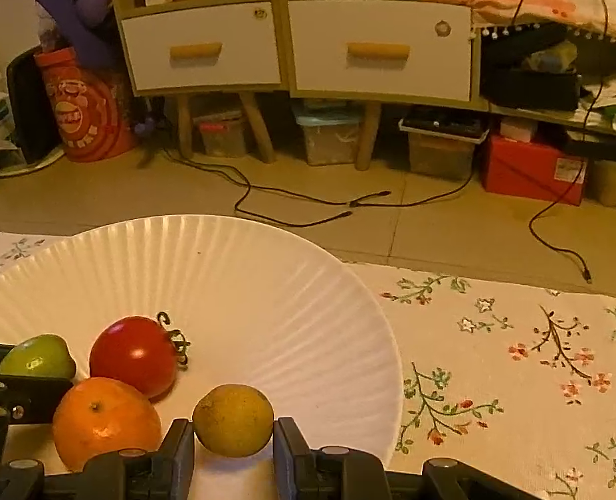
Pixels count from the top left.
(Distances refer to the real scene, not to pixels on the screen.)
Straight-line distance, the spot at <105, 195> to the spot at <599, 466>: 44.5 inches.
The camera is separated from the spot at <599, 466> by 6.4 inches.
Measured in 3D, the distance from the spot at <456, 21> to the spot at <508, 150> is 10.9 inches.
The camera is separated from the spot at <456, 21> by 32.7 inches.
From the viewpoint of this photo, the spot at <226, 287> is 9.1 inches away.
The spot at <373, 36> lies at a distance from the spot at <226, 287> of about 31.9 inches.
